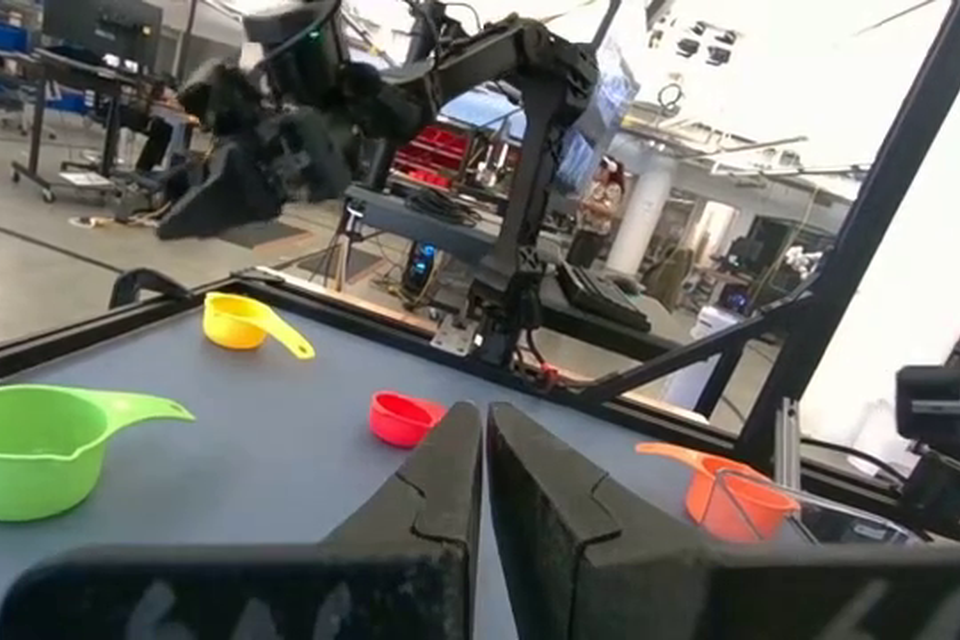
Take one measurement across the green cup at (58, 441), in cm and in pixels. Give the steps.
Physical span ≈ 7.7 cm
Edge pixels: (58, 386), (58, 512)
Span in the image = 512 − 386 = 126 px
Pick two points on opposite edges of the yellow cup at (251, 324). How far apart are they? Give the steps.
Physical span ≈ 10.3 cm
Edge pixels: (203, 317), (298, 331)
Span in the image = √((298 − 203)² + (331 − 317)²) = 96 px
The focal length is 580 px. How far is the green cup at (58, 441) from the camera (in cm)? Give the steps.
Distance from the camera = focal length × physical span / span in the image = 580 × 7.7 / 126 = 35.4 cm
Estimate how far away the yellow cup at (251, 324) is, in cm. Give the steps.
Distance from the camera = focal length × physical span / span in the image = 580 × 10.3 / 96 = 62.2 cm
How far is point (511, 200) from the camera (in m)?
0.704
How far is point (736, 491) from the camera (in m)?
0.533
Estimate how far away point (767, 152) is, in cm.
400.8
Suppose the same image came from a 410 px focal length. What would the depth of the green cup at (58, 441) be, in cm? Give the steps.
Distance from the camera = focal length × physical span / span in the image = 410 × 7.7 / 126 = 25.1 cm
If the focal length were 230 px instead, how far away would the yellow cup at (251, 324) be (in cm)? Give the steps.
Distance from the camera = focal length × physical span / span in the image = 230 × 10.3 / 96 = 24.7 cm
